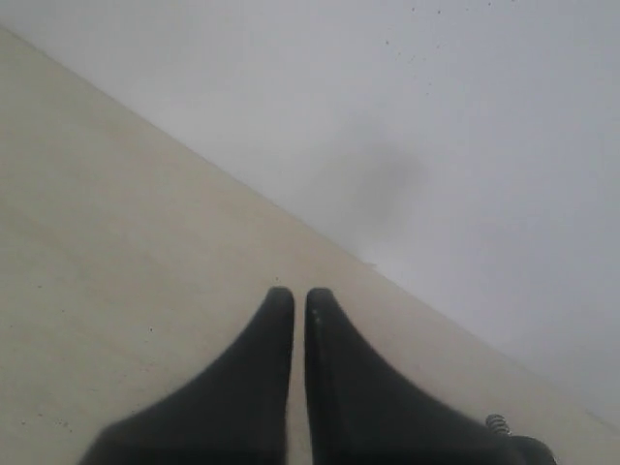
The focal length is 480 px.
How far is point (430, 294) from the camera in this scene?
2.463 feet

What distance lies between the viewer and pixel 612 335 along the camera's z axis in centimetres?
71.6

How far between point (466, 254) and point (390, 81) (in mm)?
277

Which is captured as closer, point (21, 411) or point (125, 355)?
point (21, 411)

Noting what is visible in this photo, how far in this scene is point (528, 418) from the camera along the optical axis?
684 mm

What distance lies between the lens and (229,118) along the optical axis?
25.28 inches

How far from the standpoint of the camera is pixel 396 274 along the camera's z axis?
2.454 feet

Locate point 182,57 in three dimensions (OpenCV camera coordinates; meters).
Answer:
(-0.158, -0.192, 0.602)

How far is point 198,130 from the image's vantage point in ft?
2.14

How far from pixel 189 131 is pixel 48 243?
1.001 feet

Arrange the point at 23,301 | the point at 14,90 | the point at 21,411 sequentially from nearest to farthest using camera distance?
the point at 21,411
the point at 23,301
the point at 14,90

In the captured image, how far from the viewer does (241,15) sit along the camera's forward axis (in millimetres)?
565

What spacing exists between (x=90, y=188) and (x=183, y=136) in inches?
8.18

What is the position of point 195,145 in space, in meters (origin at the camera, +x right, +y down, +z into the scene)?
(-0.157, -0.091, 0.665)

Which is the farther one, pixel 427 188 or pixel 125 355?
pixel 427 188

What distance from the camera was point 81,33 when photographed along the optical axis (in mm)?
588

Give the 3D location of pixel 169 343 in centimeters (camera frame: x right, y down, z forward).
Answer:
(-11.1, 10.6, 38.3)

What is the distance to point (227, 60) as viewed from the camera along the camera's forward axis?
598mm

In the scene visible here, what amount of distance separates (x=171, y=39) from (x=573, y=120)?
0.48m

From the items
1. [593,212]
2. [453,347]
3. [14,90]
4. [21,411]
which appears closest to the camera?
[21,411]

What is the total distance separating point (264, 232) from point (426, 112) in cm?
25.4

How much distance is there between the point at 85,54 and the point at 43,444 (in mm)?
482

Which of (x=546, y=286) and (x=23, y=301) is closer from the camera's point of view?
(x=23, y=301)
